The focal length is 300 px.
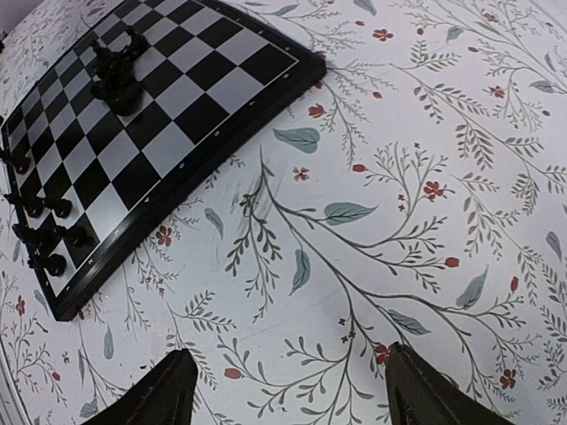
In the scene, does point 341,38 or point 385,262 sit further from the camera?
point 341,38

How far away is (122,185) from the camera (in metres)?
0.194

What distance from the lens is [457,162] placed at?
0.593ft

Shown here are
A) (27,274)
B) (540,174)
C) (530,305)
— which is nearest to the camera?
(530,305)

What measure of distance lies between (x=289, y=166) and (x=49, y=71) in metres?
0.329

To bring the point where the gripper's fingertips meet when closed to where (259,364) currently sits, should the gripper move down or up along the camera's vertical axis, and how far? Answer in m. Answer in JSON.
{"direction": "down", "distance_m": 0.040}

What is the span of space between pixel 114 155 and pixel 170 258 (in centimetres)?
9.2

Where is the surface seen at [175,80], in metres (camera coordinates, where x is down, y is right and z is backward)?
(-0.103, -0.086, -0.213)

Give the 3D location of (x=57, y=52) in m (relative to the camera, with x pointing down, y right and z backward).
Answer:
(-0.221, -0.318, -0.298)

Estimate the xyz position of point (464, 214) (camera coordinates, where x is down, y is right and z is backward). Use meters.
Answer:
(0.003, 0.116, -0.171)

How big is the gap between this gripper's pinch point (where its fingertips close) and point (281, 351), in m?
0.080

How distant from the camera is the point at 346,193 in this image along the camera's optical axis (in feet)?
0.611

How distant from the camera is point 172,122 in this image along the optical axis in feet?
0.661

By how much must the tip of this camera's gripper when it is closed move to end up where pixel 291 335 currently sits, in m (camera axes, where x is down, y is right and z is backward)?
(0.021, 0.002, -0.075)

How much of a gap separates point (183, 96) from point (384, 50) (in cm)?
16.2

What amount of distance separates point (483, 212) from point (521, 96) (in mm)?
118

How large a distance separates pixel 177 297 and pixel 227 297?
0.035 meters

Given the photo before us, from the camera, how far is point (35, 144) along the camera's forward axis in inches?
8.93

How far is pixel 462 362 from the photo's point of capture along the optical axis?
0.482ft

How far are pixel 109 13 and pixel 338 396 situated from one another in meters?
0.444

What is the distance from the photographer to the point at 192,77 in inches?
8.30

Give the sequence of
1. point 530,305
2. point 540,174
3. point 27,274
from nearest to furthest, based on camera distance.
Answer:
point 530,305 → point 540,174 → point 27,274

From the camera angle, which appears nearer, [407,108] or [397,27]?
[407,108]

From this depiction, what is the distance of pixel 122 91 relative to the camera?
0.691ft

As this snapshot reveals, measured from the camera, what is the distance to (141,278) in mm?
191

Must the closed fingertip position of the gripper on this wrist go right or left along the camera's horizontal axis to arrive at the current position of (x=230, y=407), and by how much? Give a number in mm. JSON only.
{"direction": "left", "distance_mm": 35}
